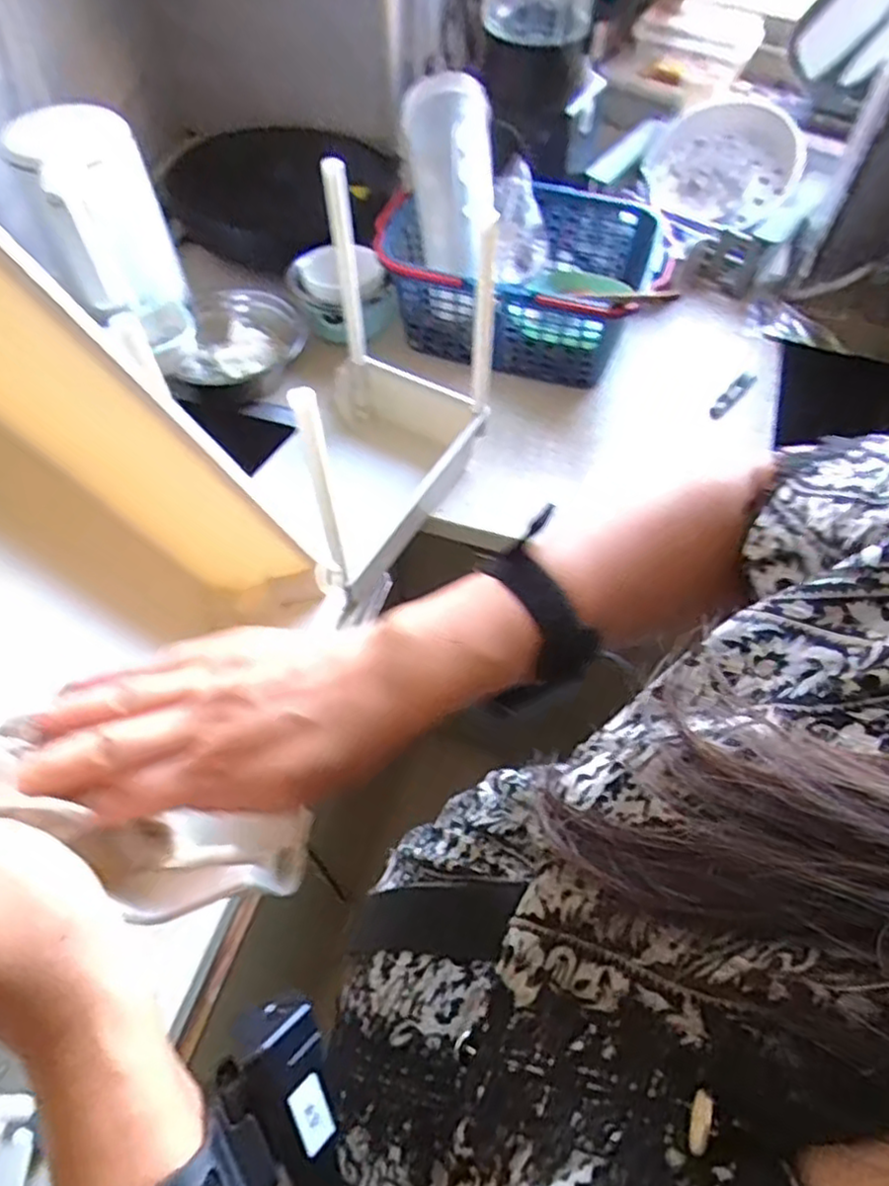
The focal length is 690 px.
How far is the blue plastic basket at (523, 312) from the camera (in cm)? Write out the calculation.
Endpoints: (374, 248), (661, 248)
True size ≈ 37.7 cm
Size in pixels = 661 - 374 = 287 px
Distance = focal length * true size / size in pixels = 690 * 37.7 / 287 = 90.6 cm
